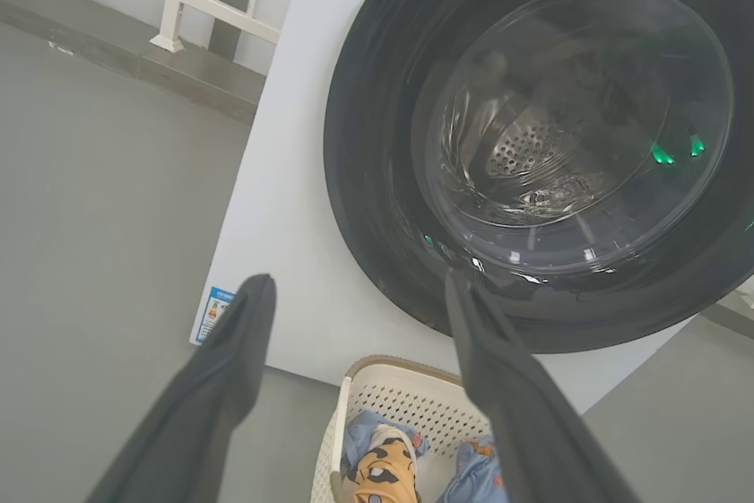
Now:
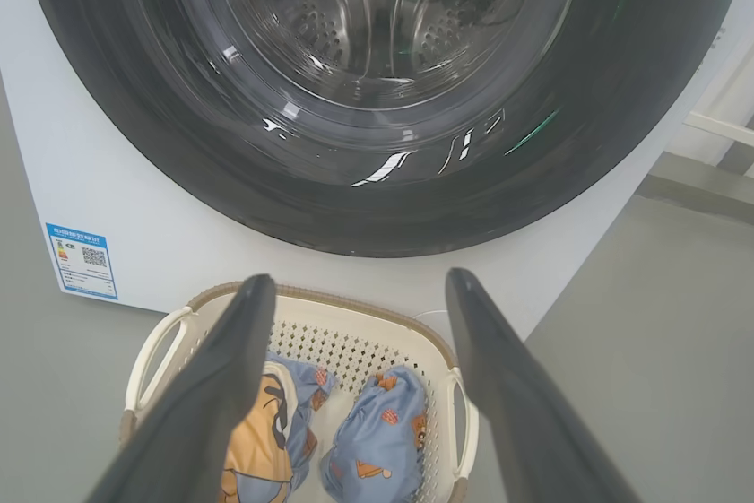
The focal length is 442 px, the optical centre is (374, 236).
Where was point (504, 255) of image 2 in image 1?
[586, 353]
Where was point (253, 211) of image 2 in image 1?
[422, 305]
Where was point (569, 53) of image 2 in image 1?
[685, 229]
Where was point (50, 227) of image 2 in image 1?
[212, 288]
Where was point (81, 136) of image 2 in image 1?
[285, 225]
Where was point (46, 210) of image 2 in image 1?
[219, 271]
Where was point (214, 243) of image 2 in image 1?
[358, 319]
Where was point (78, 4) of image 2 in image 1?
[353, 143]
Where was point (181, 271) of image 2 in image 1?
[316, 337]
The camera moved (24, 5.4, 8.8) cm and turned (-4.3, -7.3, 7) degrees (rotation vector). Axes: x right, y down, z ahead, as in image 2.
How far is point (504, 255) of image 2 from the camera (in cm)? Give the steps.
Same point in image 1: (586, 353)
Lens distortion: small
Corrected for the turn = (586, 353) rotated by (4.3, 7.3, -7) degrees = (668, 294)
Parallax in x = 668 - 504 = 164 px
Pixels from centre = 668 - 374 = 294 px
Depth = (focal length · move right - pixels from centre · move ahead) / parallax = (442 · 24 - 294 · 8.8) / 164 = (10608 - 2587.2) / 164 = 8020.8 / 164 = 48.9 cm
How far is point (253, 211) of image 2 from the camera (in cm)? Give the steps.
Same point in image 1: (422, 305)
Lens distortion: small
Corrected for the turn = (422, 305) rotated by (4.3, 7.3, -7) degrees = (486, 263)
Parallax in x = 486 - 253 = 233 px
Pixels from centre = 486 - 374 = 112 px
Depth = (focal length · move right - pixels from centre · move ahead) / parallax = (442 · 24 - 112 · 8.8) / 233 = (10608 - 985.6) / 233 = 9622.4 / 233 = 41.3 cm
